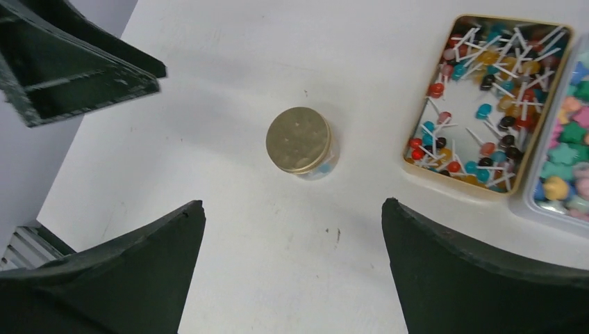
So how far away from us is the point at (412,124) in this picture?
39 cm.
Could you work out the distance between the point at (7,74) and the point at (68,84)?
3 cm.
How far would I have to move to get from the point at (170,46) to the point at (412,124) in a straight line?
49 cm.
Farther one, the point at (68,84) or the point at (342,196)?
The point at (342,196).
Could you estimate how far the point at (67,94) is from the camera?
21 cm.
